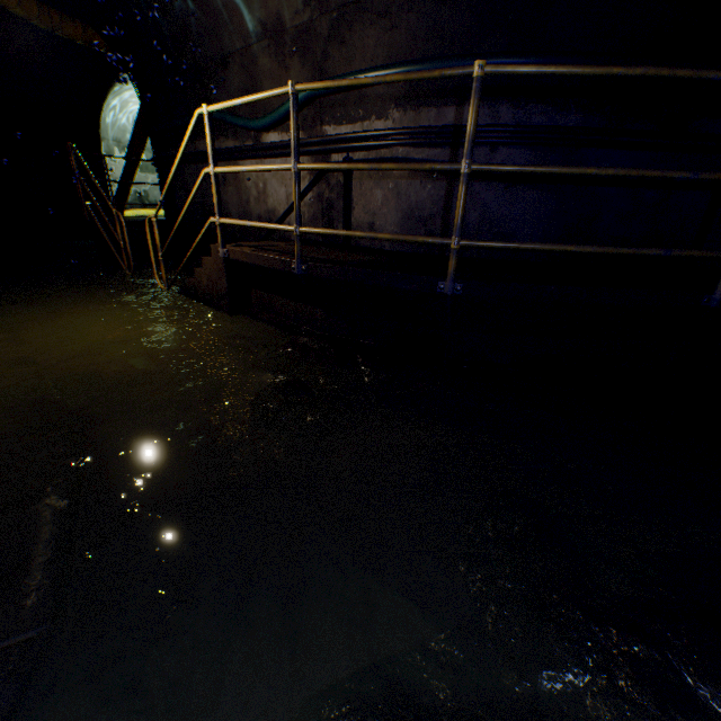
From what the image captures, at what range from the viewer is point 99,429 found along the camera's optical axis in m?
2.43

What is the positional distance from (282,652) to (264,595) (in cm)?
23

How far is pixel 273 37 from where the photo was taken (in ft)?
13.9

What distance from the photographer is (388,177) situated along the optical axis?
3.86 metres

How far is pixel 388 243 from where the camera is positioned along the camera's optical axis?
4.09 meters

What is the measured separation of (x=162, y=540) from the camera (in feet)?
5.49

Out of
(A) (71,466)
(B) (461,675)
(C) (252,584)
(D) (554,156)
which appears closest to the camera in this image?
(B) (461,675)

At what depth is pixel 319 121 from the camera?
4.25 meters

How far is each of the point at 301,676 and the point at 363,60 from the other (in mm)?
4747

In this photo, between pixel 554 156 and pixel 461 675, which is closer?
pixel 461 675

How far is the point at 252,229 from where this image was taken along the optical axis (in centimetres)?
578

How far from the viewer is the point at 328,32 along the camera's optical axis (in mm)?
3760

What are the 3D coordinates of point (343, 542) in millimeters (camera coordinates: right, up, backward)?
(-82, -857, -1698)

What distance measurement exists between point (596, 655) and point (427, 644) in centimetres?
54

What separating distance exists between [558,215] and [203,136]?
5627mm

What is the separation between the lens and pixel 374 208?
4086 mm

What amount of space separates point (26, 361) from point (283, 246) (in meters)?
2.57

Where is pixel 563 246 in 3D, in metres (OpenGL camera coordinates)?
(1.36, 0.76, -2.41)

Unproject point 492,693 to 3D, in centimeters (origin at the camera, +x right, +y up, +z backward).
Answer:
(41, -103, -112)

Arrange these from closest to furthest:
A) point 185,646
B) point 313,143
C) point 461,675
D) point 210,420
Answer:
point 461,675
point 185,646
point 210,420
point 313,143

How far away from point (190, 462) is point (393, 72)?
3756mm

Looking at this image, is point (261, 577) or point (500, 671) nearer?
point (500, 671)

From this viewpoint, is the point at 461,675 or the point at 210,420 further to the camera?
the point at 210,420
